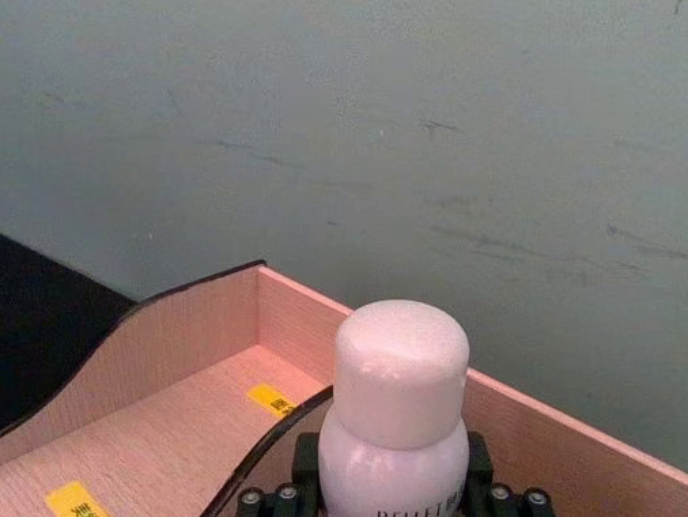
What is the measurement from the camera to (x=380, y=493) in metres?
0.13

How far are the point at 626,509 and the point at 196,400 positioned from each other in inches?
8.25

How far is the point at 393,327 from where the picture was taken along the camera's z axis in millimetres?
130

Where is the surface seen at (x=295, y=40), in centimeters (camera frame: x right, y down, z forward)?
(-3.0, -13.7, 34.3)

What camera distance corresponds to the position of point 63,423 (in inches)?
10.07

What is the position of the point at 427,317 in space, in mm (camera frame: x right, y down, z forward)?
(21, 15, 134)

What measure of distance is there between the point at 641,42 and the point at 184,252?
0.38m

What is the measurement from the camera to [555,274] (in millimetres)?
292

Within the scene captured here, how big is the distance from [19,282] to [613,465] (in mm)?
584

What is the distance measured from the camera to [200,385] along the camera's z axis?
29.8 cm

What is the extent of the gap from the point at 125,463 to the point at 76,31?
386mm

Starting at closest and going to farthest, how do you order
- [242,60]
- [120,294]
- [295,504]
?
[295,504] → [242,60] → [120,294]

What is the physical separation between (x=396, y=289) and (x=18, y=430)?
8.83 inches

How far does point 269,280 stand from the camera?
31.4 cm

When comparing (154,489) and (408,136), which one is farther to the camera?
(408,136)

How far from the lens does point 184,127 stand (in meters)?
0.43

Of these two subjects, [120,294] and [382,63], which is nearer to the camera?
[382,63]

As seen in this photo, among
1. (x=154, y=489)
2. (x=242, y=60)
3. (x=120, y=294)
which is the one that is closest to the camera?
(x=154, y=489)

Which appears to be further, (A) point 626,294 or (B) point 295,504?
(A) point 626,294

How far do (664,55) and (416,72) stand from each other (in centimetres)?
12.3

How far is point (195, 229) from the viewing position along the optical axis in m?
0.46

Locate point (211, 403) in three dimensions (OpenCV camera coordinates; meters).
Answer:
(-0.071, 0.078, 0.286)

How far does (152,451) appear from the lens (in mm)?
252
